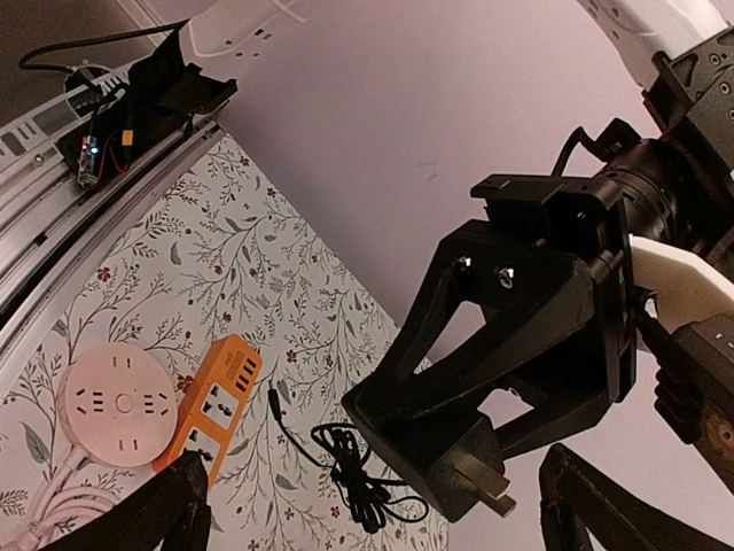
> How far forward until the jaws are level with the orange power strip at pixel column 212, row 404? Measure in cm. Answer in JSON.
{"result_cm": 18.2}
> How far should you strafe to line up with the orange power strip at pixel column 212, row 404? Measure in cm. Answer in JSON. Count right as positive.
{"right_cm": -14.2}
